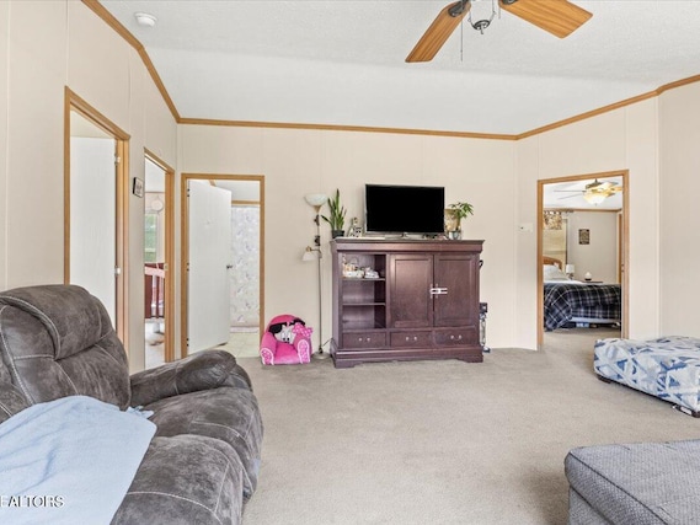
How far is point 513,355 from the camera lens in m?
4.40

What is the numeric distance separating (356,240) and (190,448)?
9.47ft

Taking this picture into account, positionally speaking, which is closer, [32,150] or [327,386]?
[32,150]

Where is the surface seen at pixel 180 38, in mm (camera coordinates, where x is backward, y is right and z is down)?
(-2684, -1179, -1554)

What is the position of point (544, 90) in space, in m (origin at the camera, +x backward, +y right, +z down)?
(-3.61, 1.79, -1.59)

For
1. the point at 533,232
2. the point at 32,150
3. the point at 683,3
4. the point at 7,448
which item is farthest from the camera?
the point at 533,232

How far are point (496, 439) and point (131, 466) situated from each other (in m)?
2.03

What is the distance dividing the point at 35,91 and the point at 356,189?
3139 millimetres

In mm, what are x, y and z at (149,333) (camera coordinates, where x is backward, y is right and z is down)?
(-5631, -2924, 1041)

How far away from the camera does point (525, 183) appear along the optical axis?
15.6 ft

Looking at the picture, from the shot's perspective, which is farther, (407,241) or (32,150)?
(407,241)

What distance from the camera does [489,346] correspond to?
479 cm

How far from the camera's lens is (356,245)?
3.90 metres

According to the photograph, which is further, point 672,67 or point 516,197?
point 516,197

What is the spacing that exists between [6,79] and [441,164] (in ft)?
13.2

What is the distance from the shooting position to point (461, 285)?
4127mm

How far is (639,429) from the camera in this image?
2.49 metres

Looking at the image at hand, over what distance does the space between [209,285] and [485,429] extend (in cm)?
337

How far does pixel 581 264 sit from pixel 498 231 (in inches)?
212

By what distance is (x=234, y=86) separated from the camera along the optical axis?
343 centimetres

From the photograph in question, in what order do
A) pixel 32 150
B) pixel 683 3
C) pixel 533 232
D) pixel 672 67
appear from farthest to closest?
pixel 533 232 > pixel 672 67 > pixel 683 3 > pixel 32 150

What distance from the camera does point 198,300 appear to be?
4.38 metres

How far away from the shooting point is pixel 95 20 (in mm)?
2282
